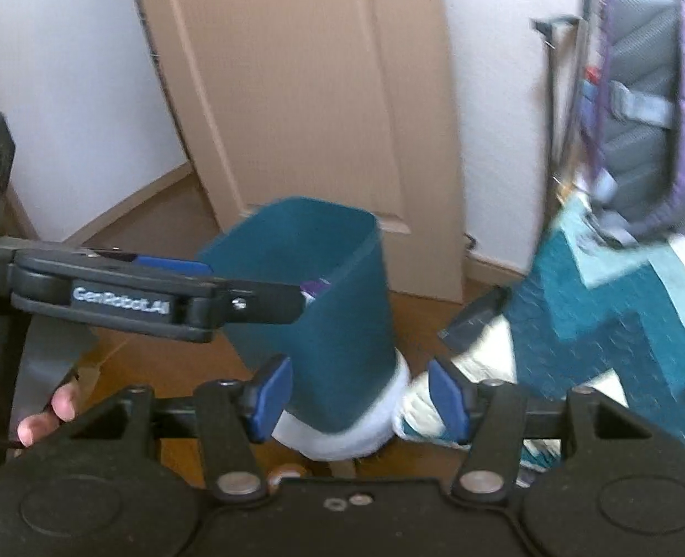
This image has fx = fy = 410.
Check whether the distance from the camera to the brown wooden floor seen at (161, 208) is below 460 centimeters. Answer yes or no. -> Yes
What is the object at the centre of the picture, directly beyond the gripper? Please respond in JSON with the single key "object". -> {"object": "teal bin"}
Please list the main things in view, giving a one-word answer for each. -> Bin, door, wall, floor, fabric, gripper, fingers
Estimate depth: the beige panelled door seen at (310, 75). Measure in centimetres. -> 82.3
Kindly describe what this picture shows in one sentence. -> A teal bin stands on a brown wooden floor in front of a beige panelled door, with a zigzag-patterned fabric to the right and black gripper equipment in the foreground.
